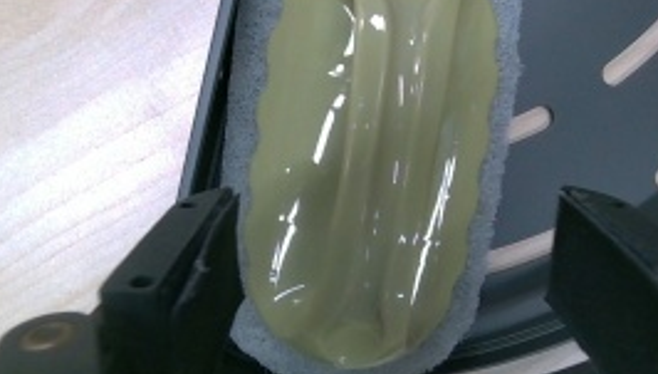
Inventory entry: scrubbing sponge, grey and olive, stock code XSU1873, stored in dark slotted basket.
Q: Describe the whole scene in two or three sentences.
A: A grey, spongy object with a glossy olive-green top lies in a dark container with slots in its base. Two black gripper fingers reach in from either side of it. A pale, wood-grained surface is visible to the left.
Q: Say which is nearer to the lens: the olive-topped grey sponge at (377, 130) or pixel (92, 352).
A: pixel (92, 352)
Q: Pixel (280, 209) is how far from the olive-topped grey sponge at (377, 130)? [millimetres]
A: about 32 mm
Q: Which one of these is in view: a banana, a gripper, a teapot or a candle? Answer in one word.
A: Gripper
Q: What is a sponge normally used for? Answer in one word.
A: Cleaning
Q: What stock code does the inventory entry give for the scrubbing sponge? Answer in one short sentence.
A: The stock code is XSU1873.
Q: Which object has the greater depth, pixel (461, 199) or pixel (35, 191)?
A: pixel (35, 191)
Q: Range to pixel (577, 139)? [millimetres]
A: about 177 mm
